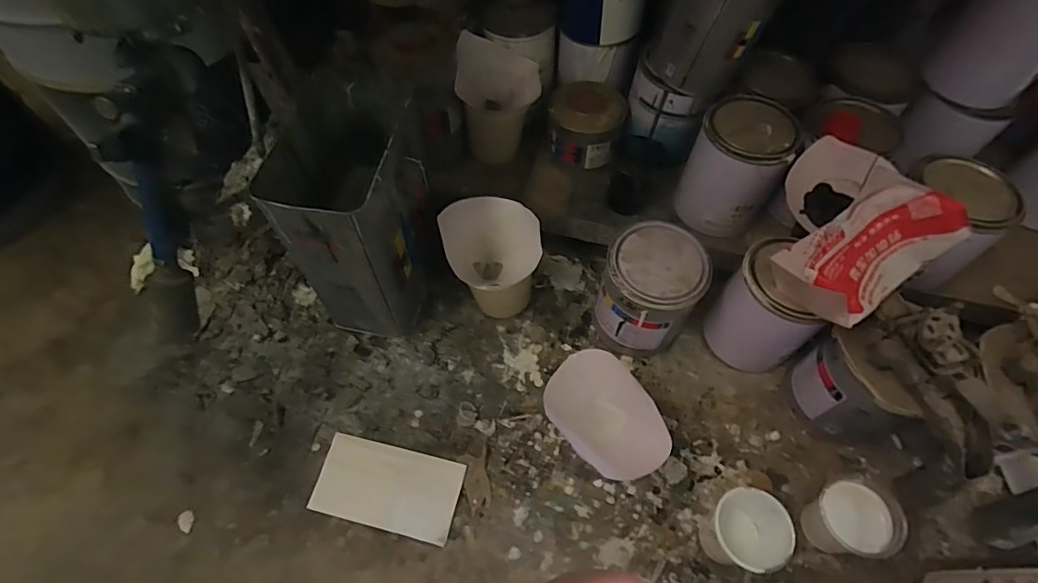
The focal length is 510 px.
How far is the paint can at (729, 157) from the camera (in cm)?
61.7
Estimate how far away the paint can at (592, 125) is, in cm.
68.1
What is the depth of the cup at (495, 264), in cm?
61.3
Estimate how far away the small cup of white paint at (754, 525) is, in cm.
49.2
